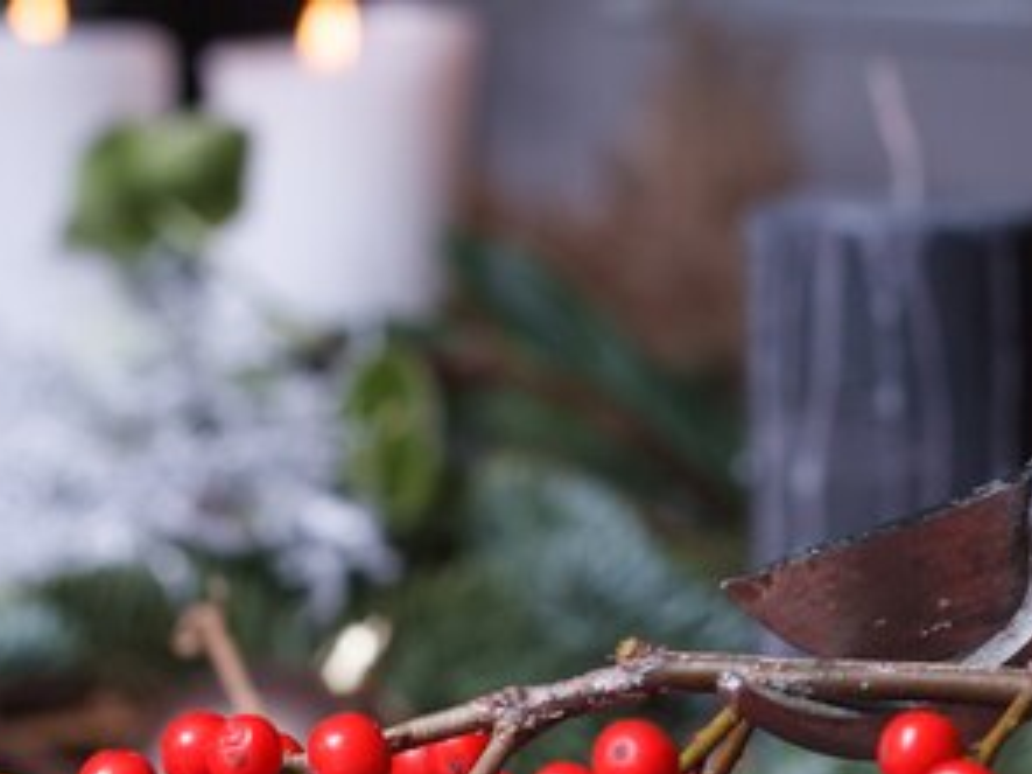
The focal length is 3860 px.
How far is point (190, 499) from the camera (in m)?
0.964
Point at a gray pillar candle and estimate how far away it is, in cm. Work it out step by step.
Pixel: (890, 358)
Edges: (764, 562), (974, 204)
Size in pixels = sqrt((974 - 764)^2 + (562 - 204)^2) = 415 px
Real size: about 9.0 cm
Distance from the camera = focal length * real size / size in pixels = 3860 * 9.0 / 415 = 83.7 cm
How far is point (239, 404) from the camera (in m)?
0.997
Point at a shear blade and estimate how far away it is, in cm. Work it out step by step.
Pixel: (904, 583)
Edges: (753, 618), (1026, 551)
Size in pixels = sqrt((1026 - 753)^2 + (618 - 551)^2) = 281 px
Real size: about 4.1 cm
Distance from the camera = focal length * real size / size in pixels = 3860 * 4.1 / 281 = 56.3 cm
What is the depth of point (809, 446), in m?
0.845
